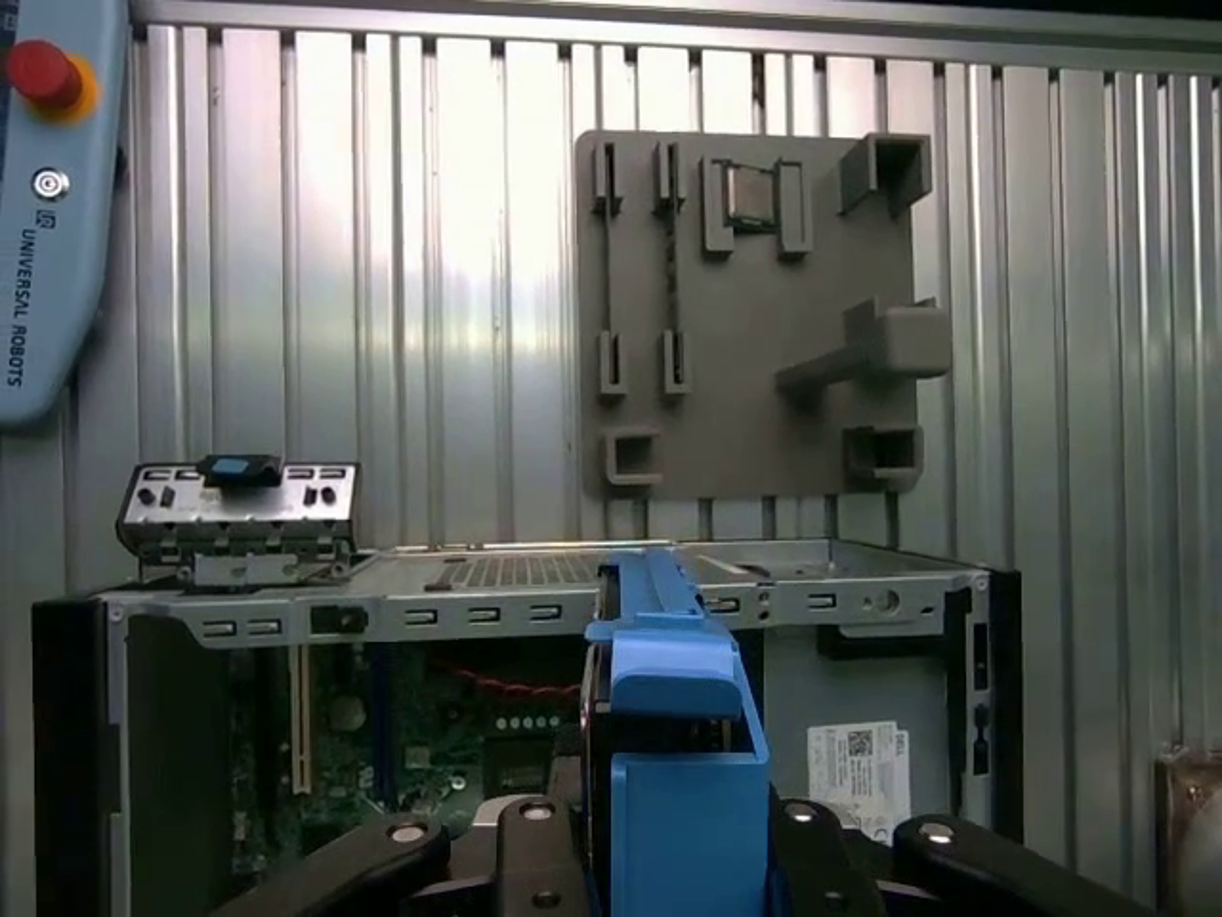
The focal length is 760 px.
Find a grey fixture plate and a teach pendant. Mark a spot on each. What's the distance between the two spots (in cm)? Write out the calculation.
Grey fixture plate: at (764, 323), depth ≈ 45.2 cm
Teach pendant: at (46, 193), depth ≈ 38.1 cm
Difference in the image plane ≈ 38.4 cm
Depth difference = 45.2 - 38.1 = 7.1 cm
Distance = √(difference in the image plane² + depth difference²) = √(38.4² + 7.1²) = 39.1 cm
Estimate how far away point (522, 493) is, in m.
0.44
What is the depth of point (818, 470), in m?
0.46
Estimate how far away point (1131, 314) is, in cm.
49.3
